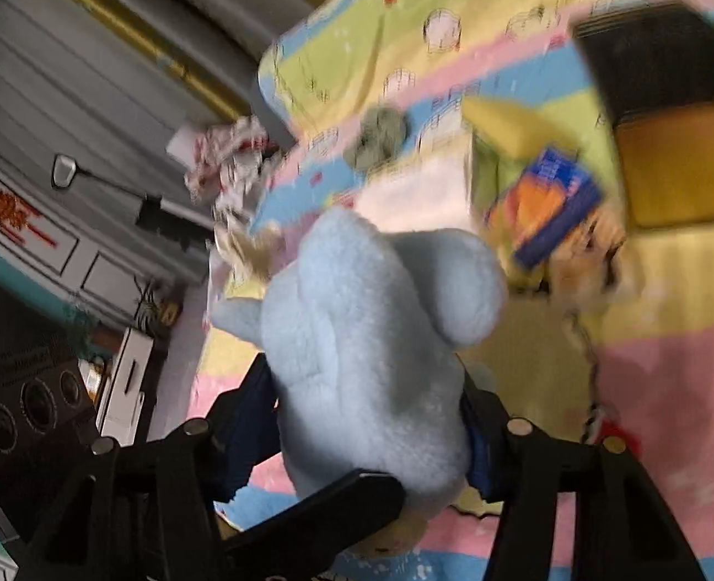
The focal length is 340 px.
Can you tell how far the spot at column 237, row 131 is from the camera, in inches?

The depth is 29 inches.

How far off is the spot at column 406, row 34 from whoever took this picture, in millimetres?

It's about 456 millimetres away.

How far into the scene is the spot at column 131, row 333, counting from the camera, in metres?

Maybe 1.85 metres.

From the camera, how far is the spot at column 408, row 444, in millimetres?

About 73 millimetres.

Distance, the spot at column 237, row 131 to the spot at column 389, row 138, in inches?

Around 20 inches, point to point.

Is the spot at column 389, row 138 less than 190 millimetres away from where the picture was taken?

Nope.

